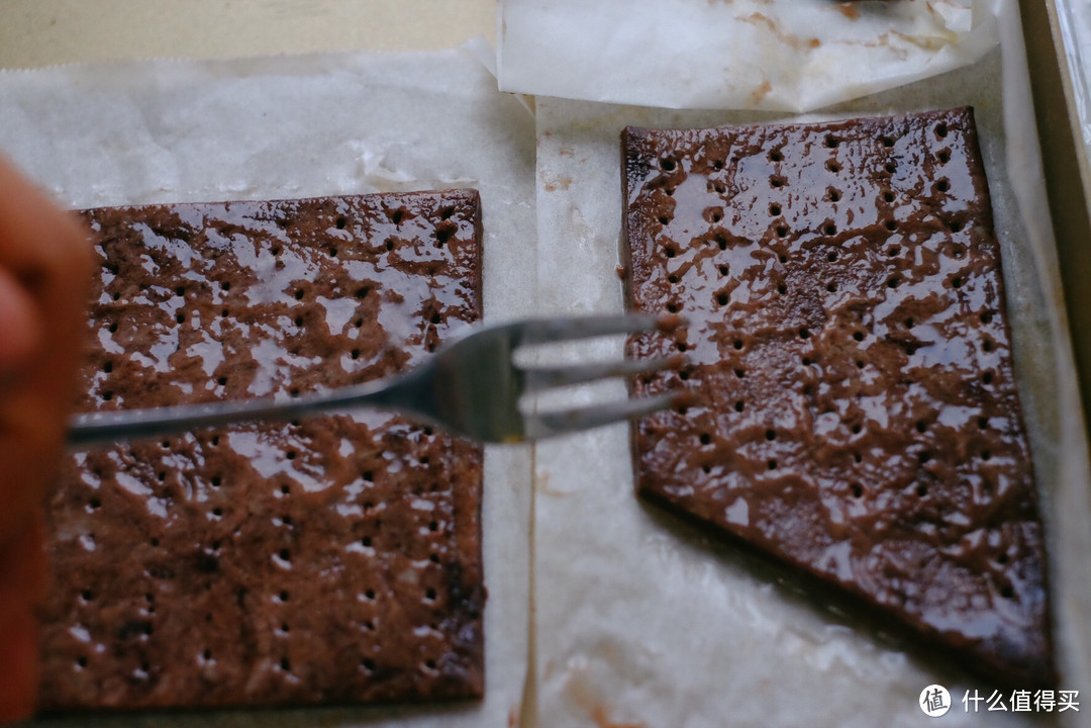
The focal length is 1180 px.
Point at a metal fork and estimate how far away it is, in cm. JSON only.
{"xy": [430, 388], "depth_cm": 25.2}
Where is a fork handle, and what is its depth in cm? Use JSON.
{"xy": [233, 414], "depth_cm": 22.9}
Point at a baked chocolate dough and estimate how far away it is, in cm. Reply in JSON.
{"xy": [845, 366], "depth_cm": 29.6}
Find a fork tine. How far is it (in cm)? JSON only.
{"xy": [584, 327], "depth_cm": 25.1}
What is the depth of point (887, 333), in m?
0.299
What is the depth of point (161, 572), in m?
0.290
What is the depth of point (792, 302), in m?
0.303
